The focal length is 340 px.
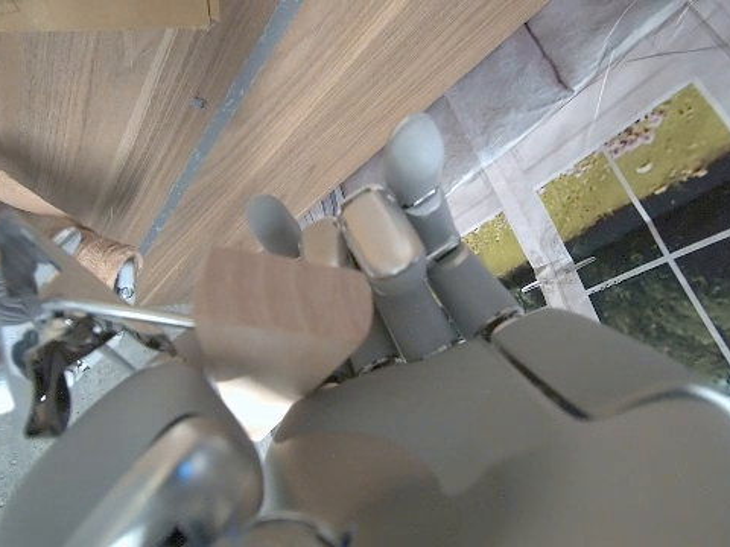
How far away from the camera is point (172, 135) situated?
36.5 cm

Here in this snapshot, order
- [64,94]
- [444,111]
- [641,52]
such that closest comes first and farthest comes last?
[64,94] < [641,52] < [444,111]

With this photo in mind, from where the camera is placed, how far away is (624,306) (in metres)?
0.356

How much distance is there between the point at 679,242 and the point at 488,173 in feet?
0.662

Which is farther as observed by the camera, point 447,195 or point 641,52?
point 447,195

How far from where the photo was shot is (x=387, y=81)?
1.393 ft

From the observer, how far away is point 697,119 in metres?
0.326

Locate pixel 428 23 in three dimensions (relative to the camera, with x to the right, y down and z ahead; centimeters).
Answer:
(6.5, -24.4, 37.1)

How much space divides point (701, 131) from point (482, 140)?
0.203m

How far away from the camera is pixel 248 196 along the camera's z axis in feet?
1.748

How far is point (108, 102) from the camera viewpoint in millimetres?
300

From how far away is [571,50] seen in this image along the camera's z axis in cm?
39.7

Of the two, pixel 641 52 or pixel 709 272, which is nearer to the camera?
pixel 709 272

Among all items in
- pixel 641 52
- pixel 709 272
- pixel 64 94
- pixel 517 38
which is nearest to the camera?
pixel 64 94

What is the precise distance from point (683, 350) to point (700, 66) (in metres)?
0.231

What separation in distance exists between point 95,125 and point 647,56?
53.9 cm

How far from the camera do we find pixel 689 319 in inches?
12.55

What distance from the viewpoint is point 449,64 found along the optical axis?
442 millimetres

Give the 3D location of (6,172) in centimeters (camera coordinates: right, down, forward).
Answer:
(-36.4, -9.4, 31.9)

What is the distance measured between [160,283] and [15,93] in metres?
0.499

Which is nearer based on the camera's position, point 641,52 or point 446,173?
point 641,52

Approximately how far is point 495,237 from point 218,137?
1.203 feet

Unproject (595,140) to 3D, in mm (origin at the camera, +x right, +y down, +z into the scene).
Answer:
(243, -129, 383)
